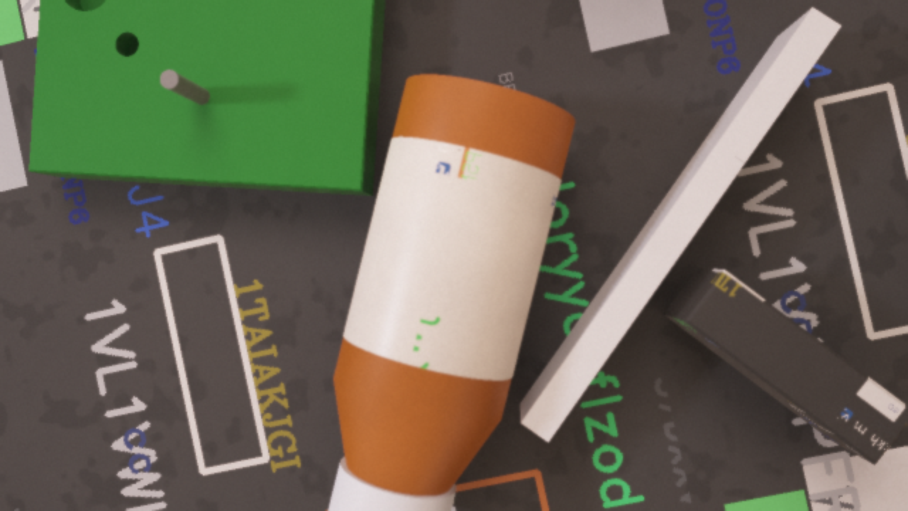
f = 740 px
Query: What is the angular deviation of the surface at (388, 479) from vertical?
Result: 68°
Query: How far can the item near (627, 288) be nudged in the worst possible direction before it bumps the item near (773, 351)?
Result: 0.010 meters
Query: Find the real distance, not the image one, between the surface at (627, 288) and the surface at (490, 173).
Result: 0.046 meters
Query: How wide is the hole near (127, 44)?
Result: 0.007 meters
